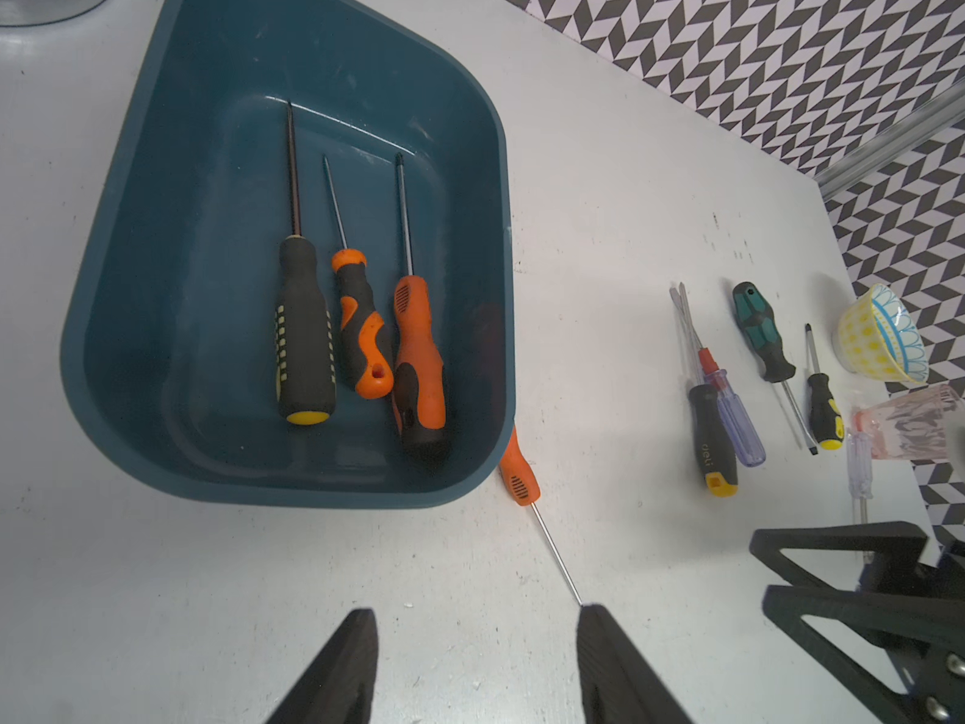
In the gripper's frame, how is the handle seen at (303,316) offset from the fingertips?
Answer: Left 75 mm, up 22 mm, forward 134 mm
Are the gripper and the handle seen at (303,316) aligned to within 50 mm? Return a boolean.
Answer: False
